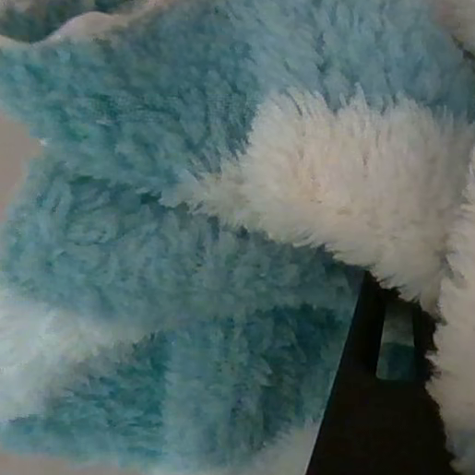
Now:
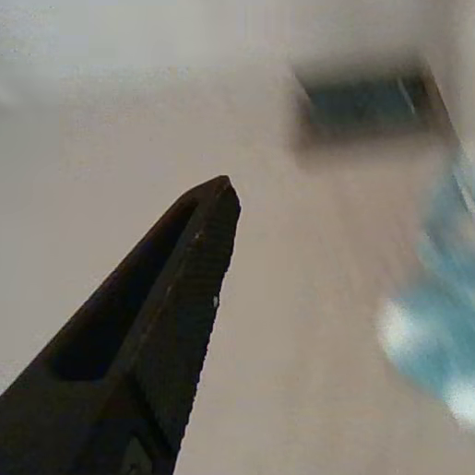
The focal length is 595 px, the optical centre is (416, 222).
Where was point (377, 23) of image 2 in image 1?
out of view
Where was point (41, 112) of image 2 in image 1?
out of view
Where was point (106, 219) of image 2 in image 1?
out of view
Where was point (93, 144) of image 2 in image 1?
out of view
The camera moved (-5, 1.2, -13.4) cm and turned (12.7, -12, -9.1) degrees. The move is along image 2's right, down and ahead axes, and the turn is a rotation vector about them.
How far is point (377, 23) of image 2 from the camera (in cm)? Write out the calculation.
In image 1: out of view, so can't triangulate
Depth by eye ≈ 62.8 cm
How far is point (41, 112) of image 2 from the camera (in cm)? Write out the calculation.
In image 1: out of view, so can't triangulate
Depth by eye ≈ 59.8 cm
